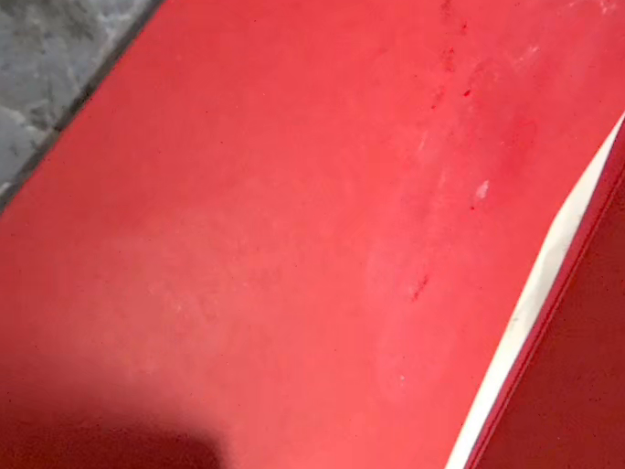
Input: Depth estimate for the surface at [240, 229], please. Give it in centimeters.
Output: It's 9.4 cm away.
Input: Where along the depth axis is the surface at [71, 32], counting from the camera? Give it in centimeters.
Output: 7.4 cm or so.
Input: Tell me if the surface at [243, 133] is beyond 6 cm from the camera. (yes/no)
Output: yes
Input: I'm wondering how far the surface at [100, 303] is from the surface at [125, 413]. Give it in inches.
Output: That's roughly 0.6 in.
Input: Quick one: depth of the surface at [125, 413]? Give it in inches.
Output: Maybe 3.5 in.
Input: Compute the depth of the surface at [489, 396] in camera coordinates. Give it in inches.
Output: It's roughly 5.5 in from the lens.
